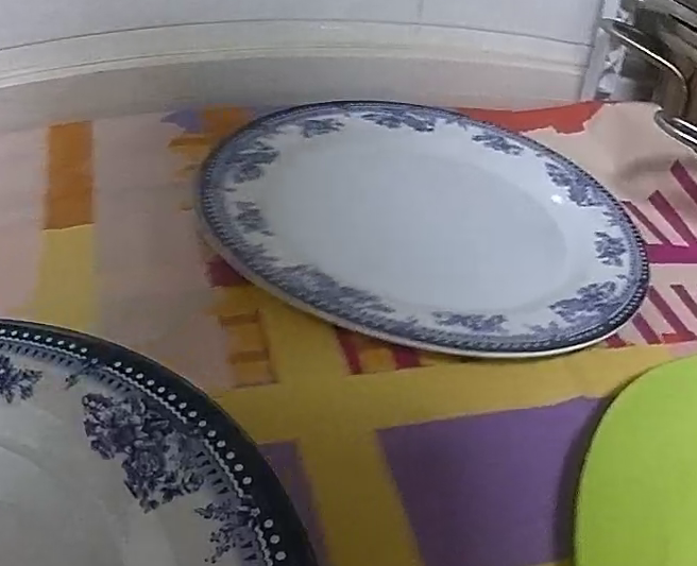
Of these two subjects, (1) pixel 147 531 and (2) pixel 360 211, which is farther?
(2) pixel 360 211

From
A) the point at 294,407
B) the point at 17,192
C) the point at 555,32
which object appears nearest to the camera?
the point at 294,407

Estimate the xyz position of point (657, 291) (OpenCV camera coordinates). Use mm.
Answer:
(157, -3, 307)

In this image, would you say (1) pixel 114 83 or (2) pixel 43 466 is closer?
(2) pixel 43 466

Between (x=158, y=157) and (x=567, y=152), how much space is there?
10.03 inches

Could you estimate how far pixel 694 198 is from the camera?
0.356 m

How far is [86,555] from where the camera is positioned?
0.121 meters

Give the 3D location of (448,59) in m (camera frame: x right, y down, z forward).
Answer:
(0.069, -0.148, 0.411)

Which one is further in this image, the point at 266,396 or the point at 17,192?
the point at 17,192

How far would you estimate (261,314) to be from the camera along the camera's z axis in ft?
0.821

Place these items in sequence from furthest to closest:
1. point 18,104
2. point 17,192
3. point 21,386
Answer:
point 18,104
point 17,192
point 21,386

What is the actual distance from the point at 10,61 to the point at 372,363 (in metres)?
0.273

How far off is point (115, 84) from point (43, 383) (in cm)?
25.1

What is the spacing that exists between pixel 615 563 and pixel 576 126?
33.5 cm

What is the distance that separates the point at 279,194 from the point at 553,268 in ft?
0.432

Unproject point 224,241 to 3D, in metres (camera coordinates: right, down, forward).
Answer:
(-0.049, -0.017, 0.262)

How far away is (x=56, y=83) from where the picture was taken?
0.336m

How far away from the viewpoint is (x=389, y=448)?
0.676 ft

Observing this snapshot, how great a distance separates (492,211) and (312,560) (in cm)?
24.5

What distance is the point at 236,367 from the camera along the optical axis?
8.90 inches

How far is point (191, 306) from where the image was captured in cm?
25.0

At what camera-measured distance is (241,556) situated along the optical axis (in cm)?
11.6

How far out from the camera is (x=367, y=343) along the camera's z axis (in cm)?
24.5
